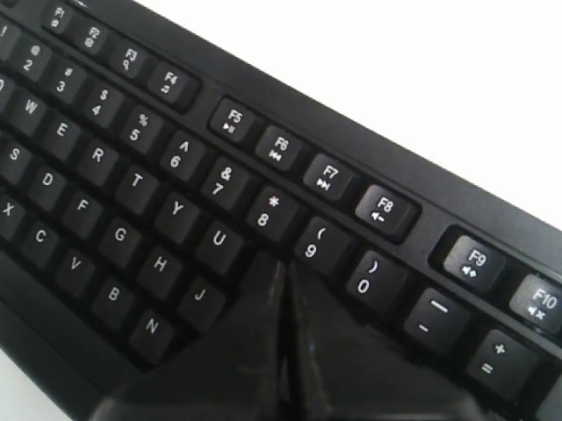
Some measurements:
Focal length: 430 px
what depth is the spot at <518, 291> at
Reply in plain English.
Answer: The camera is separated from the spot at <518, 291> by 11.8 centimeters.
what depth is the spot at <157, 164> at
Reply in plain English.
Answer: The camera is separated from the spot at <157, 164> by 15.4 centimeters.
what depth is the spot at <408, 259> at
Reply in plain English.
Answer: The camera is separated from the spot at <408, 259> by 12.8 centimeters.
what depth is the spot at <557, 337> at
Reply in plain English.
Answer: The camera is separated from the spot at <557, 337> by 11.5 centimeters.
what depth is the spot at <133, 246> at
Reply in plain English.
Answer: The camera is separated from the spot at <133, 246> by 15.3 centimeters.
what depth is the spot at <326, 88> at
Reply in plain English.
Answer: The camera is separated from the spot at <326, 88> by 16.1 centimeters.
